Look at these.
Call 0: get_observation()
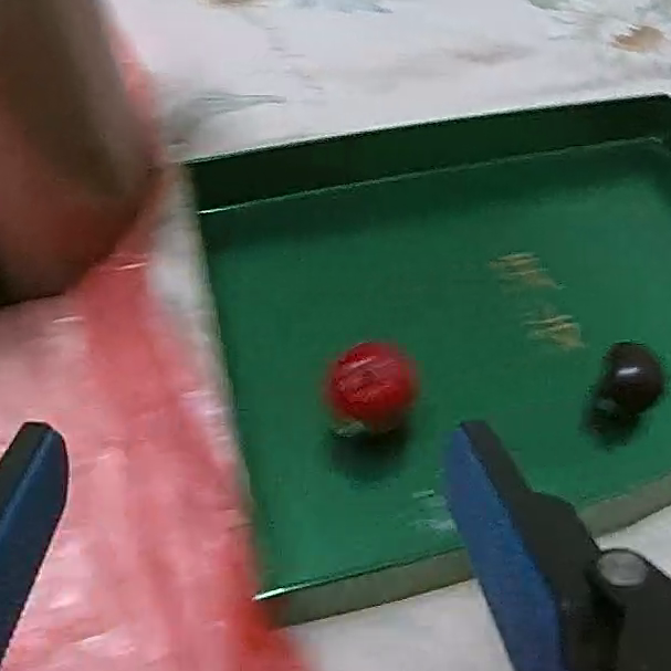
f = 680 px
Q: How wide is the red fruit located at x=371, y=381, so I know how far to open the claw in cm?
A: About 3.3 centimetres, judging by the image.
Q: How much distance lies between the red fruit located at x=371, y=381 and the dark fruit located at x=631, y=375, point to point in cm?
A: About 10.2 centimetres.
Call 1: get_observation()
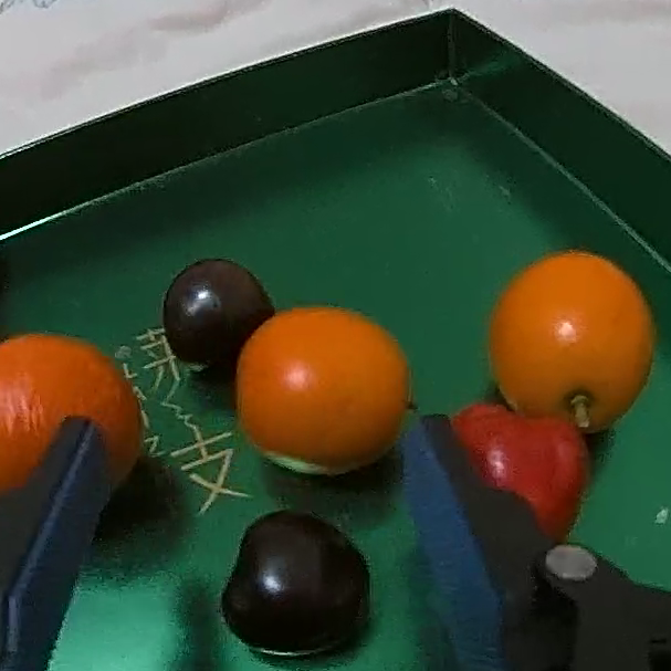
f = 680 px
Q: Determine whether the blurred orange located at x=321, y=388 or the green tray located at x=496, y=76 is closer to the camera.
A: The blurred orange is nearer the lens.
